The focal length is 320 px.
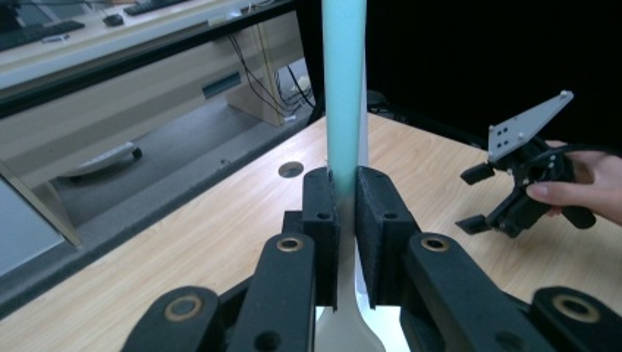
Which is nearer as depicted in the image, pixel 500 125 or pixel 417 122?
pixel 500 125

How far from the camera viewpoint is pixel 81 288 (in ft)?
1.516

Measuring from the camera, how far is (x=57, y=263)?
4.194 feet

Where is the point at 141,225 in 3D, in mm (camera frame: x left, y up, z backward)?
(758, -218, -1416)

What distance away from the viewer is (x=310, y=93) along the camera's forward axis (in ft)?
7.005

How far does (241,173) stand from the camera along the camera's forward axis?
0.621 m

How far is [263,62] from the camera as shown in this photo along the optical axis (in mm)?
1673

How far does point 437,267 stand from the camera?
6.2 centimetres

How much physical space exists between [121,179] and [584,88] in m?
2.067

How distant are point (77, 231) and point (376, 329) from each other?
157.6 centimetres

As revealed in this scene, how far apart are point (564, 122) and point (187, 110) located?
1.557 m

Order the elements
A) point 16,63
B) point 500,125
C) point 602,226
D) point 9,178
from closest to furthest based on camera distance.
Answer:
point 500,125 → point 602,226 → point 16,63 → point 9,178

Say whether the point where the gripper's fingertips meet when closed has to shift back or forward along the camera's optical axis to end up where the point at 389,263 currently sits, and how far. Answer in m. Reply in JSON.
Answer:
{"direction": "back", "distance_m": 0.035}

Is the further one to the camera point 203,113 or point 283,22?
point 203,113

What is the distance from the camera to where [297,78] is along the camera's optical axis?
7.230 ft

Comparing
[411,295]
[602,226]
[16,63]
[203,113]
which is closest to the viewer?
[411,295]

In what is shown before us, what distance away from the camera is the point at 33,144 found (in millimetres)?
1140

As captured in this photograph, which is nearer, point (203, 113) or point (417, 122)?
point (417, 122)

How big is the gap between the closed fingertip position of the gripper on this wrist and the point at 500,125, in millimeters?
323

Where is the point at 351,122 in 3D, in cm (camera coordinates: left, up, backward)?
(-1.1, 1.5, -9.0)

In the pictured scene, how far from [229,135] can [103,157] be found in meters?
0.670

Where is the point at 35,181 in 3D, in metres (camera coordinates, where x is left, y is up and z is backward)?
(1.040, -0.018, -1.193)

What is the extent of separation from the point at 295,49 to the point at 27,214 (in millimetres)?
1422

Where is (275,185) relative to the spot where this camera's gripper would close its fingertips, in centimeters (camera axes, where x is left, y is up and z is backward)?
(7.5, -0.9, -46.6)

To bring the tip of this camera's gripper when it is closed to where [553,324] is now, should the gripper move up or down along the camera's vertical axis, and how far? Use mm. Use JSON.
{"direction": "down", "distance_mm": 17}

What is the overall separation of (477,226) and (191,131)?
75.13 inches

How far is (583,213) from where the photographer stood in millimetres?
353
